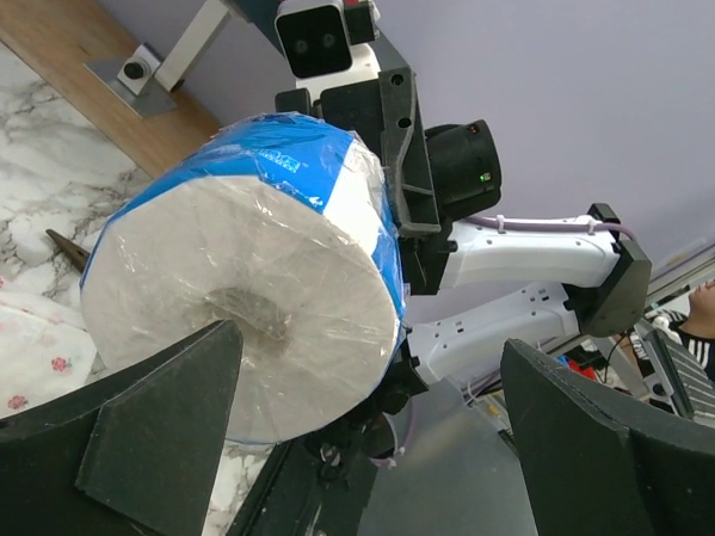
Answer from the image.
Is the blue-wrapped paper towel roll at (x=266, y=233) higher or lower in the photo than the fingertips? higher
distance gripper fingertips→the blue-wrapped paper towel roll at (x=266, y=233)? 4.7 cm
